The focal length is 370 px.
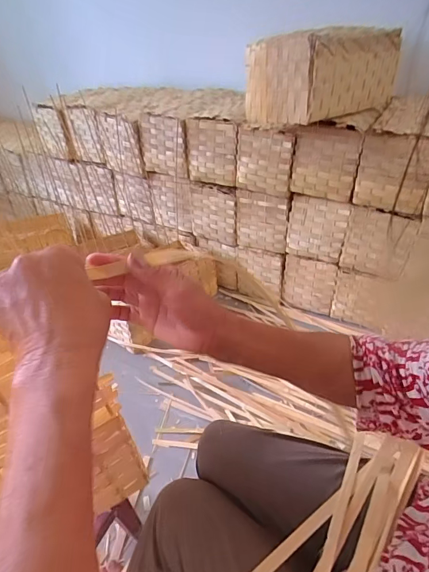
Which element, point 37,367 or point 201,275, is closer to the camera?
point 37,367

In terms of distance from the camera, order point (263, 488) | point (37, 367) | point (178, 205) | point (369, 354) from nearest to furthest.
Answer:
point (37, 367) → point (369, 354) → point (263, 488) → point (178, 205)

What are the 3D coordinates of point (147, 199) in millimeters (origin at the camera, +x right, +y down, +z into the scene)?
(-262, -336, 1447)

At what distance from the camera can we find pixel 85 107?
4.391 feet

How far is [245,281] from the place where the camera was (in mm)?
1399

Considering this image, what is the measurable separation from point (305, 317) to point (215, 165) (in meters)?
0.61

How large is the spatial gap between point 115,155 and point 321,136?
2.515 ft

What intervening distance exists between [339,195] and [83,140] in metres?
0.98

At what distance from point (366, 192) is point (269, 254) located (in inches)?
15.03

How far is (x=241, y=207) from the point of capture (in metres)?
1.25

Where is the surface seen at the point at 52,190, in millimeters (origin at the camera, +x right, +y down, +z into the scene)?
(-730, -430, 1663)

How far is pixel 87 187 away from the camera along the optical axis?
1548 mm

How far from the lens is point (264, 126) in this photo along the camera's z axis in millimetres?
1044

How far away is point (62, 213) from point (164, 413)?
43.01 inches

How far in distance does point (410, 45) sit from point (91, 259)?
1137 millimetres

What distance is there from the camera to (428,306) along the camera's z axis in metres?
1.13

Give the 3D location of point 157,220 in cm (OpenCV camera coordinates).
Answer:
(-22.5, -26.1, 146.8)

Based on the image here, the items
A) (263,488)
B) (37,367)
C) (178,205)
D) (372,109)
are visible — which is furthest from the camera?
(178,205)

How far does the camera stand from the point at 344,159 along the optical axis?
100.2 cm

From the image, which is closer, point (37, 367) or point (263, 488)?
point (37, 367)

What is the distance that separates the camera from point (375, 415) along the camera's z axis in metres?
0.40

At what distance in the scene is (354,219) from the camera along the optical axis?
1.09m
